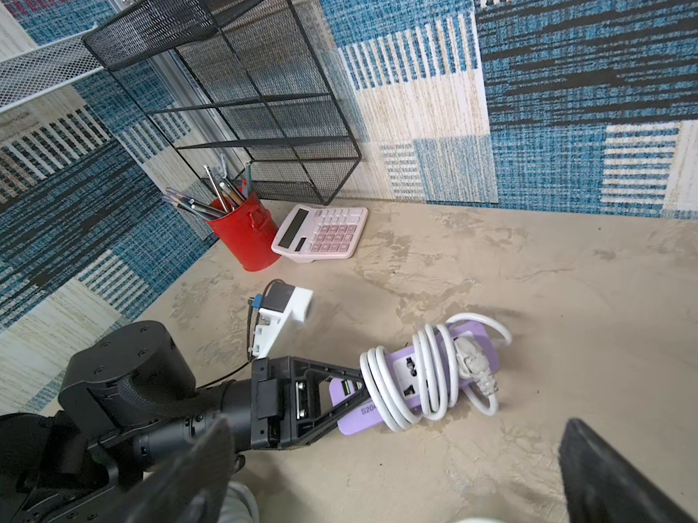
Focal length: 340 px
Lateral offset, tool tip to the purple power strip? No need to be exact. 0.03 m to the left
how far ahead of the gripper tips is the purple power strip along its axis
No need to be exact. 0.14 m
